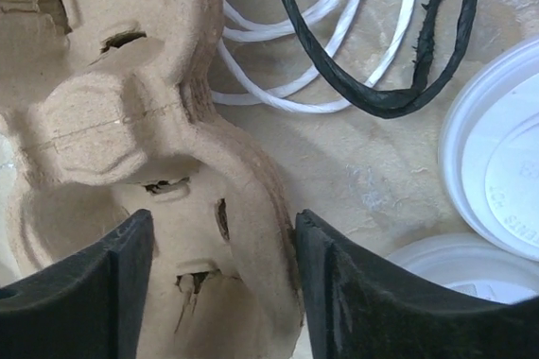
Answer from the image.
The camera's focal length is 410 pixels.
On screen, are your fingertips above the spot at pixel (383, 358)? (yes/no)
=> Yes
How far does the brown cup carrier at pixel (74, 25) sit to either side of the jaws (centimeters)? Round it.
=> 6 cm left
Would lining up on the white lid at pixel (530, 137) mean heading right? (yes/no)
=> Yes
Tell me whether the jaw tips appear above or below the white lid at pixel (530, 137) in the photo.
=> Below
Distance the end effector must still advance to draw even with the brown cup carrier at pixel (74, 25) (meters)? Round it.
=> 0.07 m
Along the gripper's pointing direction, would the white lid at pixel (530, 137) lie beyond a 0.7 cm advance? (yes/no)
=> Yes
